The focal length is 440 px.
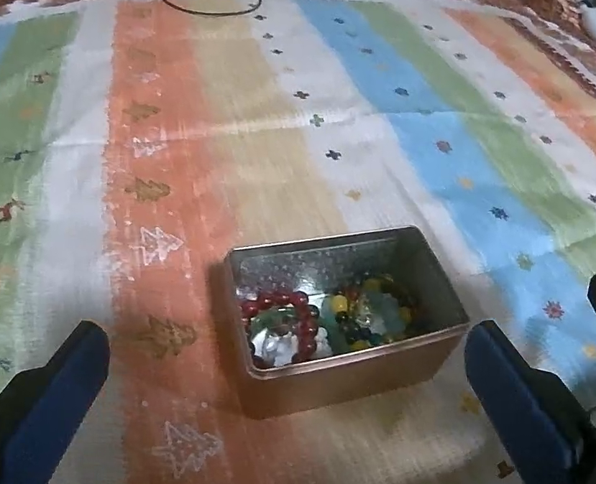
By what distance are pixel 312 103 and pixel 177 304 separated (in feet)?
1.001

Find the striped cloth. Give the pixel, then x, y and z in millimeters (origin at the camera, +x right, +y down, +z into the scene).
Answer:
[350, 133], at (59, -120, 479)

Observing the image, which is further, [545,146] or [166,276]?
[545,146]

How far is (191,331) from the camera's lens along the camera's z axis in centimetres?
30.1

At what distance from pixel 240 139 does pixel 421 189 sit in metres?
0.195

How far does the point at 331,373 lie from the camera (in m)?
0.242

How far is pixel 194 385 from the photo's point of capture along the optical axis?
0.905 feet

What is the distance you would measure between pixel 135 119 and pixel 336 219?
9.63 inches

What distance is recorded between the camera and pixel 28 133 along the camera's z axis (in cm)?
41.1

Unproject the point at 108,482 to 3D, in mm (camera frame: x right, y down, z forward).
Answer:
(-111, 147, 220)

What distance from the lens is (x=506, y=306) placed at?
350mm

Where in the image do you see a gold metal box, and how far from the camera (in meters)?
(350, 380), 0.257 meters

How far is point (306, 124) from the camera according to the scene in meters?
0.481

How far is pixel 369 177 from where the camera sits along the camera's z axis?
43.8 centimetres

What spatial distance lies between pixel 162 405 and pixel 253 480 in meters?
0.075

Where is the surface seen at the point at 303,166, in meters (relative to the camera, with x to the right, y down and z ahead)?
(0.005, -0.075, 0.438)

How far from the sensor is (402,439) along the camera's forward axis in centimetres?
26.5

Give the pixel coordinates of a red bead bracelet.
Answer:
[267,301]

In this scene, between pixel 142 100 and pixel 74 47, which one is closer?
pixel 142 100

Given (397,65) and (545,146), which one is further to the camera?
(397,65)
